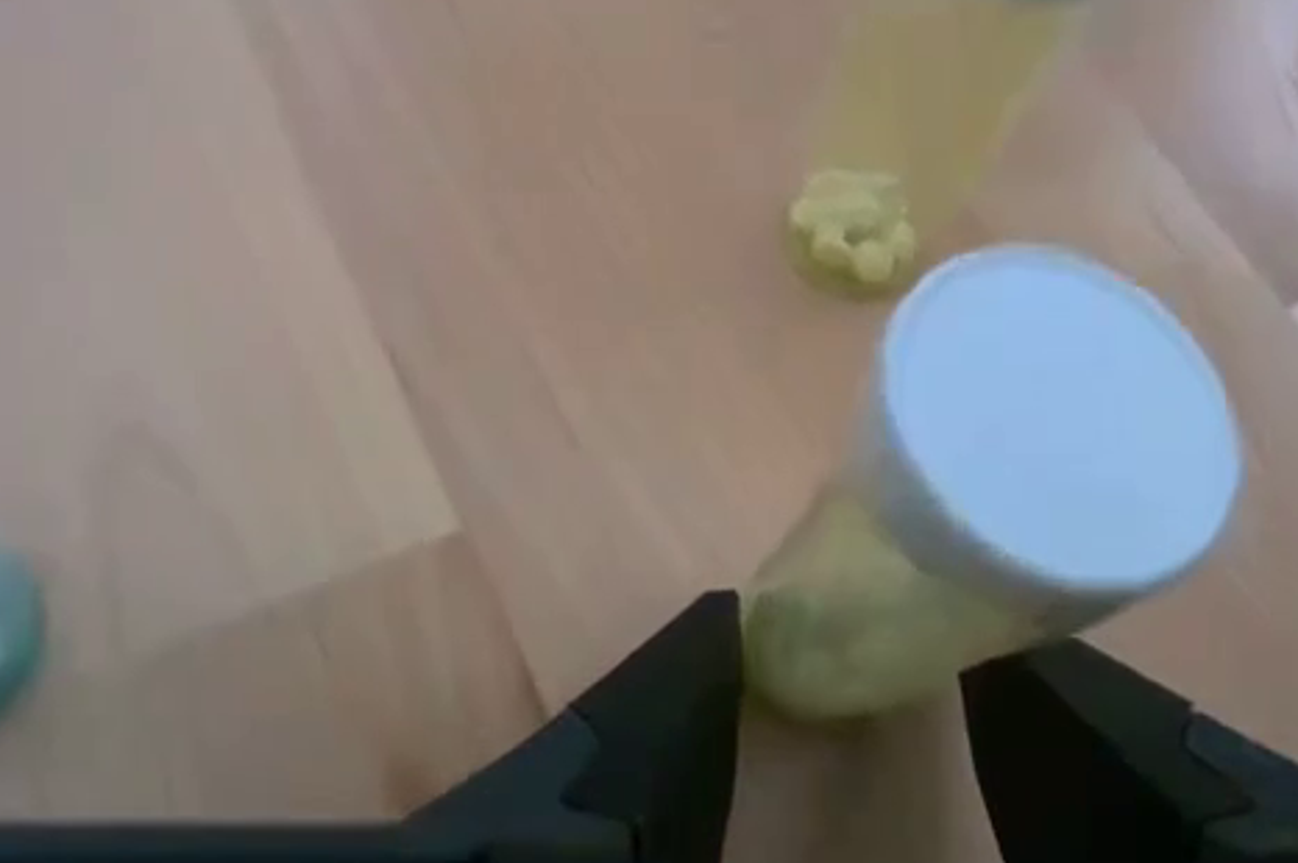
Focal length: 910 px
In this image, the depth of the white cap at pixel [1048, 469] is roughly 0.06 metres.
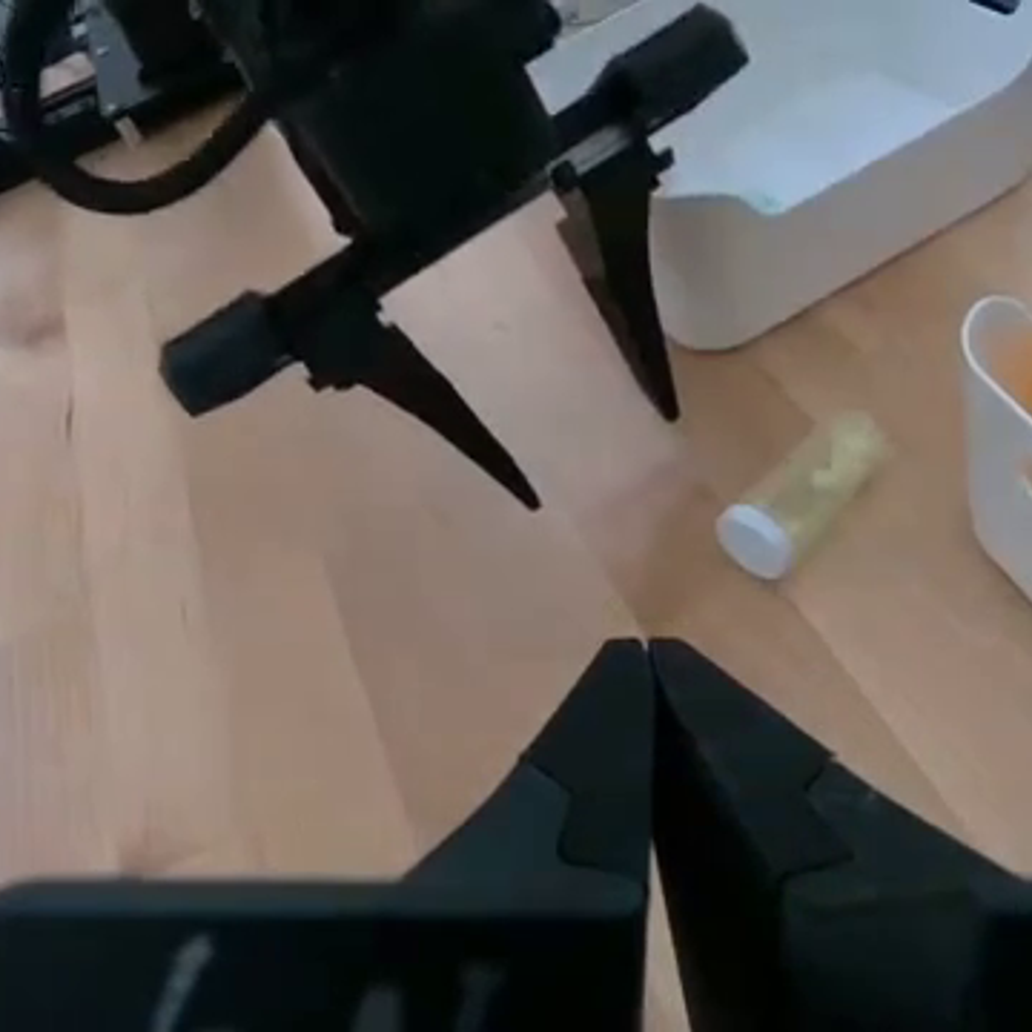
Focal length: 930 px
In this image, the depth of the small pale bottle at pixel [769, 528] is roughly 0.29 metres.
